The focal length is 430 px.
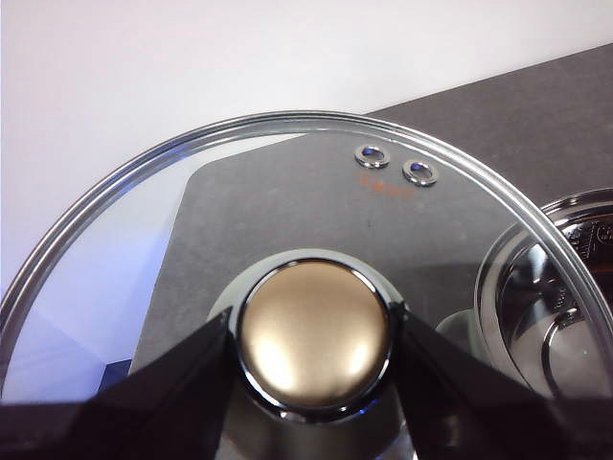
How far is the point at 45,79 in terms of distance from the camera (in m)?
0.734

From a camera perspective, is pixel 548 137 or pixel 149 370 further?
pixel 548 137

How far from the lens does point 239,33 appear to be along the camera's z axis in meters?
0.705

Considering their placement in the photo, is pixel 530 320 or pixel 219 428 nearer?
pixel 219 428

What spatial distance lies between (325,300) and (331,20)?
0.687 meters

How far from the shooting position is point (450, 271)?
1.691 ft

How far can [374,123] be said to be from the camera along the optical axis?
18.7 cm

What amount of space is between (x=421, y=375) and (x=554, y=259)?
101mm

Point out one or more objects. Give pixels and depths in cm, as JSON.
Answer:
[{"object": "lid", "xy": [286, 205], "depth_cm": 71.0}]

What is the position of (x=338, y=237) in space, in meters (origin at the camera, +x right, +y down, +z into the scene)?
(0.035, 0.009, 0.615)

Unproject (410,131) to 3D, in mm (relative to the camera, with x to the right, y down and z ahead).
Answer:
(41, -42, 185)

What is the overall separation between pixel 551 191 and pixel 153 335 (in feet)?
1.862

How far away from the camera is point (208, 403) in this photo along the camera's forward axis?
0.329 ft

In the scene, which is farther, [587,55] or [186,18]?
[587,55]

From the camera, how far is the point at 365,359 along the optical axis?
0.104 meters

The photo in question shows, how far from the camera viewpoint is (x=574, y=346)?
0.388 meters

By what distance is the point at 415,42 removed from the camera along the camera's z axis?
2.381 ft

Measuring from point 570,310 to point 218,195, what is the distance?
1.935 feet
